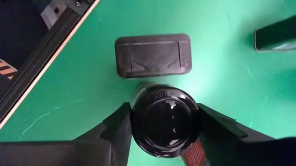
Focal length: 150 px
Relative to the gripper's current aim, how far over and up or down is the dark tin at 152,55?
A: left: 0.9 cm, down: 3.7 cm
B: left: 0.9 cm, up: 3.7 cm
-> B
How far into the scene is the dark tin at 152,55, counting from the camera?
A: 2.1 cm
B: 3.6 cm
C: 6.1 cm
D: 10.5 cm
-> D
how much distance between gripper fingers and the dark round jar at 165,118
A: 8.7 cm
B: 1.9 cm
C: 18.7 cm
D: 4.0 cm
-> B
